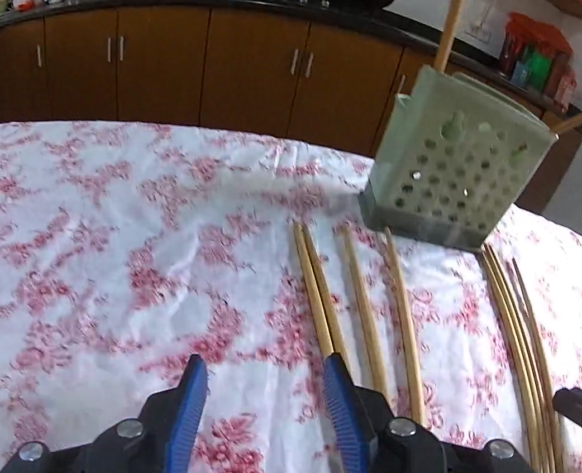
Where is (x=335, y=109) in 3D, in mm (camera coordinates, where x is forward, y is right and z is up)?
(1337, 188, 522)

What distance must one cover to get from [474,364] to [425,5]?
1.944 meters

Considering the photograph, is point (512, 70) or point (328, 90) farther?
point (512, 70)

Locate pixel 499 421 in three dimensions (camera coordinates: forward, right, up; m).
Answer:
(0.163, 0.134, -0.110)

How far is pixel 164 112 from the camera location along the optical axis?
1.315 metres

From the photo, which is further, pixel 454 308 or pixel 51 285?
pixel 454 308

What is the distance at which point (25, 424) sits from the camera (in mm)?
106

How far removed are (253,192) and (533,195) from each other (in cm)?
187.9

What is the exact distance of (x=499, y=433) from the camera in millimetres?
156

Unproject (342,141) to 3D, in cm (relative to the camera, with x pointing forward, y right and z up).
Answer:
(142.9, 22.3, 41.0)

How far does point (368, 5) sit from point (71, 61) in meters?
1.285

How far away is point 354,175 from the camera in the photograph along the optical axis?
0.346 metres

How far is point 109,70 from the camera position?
1158 millimetres

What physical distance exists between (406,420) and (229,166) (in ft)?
0.890

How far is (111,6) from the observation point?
0.991 m

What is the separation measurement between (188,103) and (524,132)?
132.2 cm

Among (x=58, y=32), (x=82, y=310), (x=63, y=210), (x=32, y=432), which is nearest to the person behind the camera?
(x=32, y=432)

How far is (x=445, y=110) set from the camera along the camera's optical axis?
207 mm

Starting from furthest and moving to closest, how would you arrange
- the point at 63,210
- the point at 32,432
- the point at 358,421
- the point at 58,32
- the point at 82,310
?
the point at 58,32
the point at 63,210
the point at 82,310
the point at 32,432
the point at 358,421

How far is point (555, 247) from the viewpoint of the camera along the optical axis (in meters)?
0.379

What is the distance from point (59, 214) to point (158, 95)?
124.4 centimetres

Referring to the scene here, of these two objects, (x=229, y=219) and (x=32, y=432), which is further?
(x=229, y=219)

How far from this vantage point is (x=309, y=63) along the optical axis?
121.2 centimetres
